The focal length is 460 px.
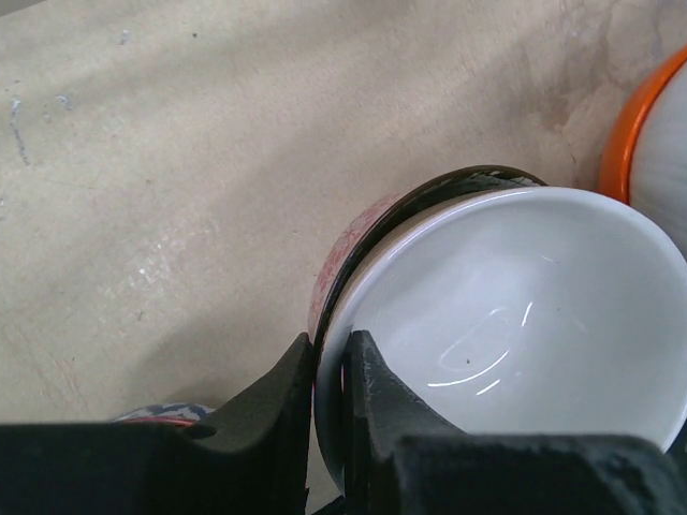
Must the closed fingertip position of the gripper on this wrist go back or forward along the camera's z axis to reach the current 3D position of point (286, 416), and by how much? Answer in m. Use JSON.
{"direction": "back", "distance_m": 0.064}

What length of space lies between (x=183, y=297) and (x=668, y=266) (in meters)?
0.19

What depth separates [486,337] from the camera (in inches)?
6.91

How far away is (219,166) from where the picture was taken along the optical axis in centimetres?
20.9

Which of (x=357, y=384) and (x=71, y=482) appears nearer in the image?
(x=71, y=482)

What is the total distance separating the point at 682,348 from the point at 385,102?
147mm

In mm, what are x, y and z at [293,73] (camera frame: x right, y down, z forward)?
(-22, -80, 203)

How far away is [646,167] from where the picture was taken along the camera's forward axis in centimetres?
14.8

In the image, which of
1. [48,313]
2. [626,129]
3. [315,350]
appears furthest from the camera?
[48,313]

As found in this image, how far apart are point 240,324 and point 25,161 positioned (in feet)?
0.39

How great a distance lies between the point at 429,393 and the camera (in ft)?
0.58

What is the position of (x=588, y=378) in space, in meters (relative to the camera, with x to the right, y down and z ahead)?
(0.085, 0.042, 0.155)

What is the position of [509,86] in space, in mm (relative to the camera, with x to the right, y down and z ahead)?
(76, -78, 208)

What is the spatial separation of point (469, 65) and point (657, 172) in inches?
3.79

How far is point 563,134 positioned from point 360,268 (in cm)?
14.8

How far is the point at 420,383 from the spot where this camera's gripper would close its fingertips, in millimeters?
47

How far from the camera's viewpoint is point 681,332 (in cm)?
13.0

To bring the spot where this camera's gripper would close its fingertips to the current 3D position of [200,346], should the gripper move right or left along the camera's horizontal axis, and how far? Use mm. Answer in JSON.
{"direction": "left", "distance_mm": 68}

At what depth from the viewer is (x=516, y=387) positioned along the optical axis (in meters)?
0.17

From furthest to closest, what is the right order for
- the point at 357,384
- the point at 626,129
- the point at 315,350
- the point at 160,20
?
the point at 160,20 > the point at 626,129 > the point at 315,350 > the point at 357,384

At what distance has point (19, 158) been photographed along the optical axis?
0.673 feet

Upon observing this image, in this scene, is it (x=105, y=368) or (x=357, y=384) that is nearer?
(x=357, y=384)

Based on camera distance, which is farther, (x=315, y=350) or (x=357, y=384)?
(x=315, y=350)

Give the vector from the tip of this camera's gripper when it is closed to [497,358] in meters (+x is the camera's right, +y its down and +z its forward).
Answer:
(0.061, 0.013, 0.028)

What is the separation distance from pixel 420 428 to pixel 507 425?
4.33 inches

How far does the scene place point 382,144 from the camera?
0.21 m

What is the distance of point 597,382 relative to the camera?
153 millimetres
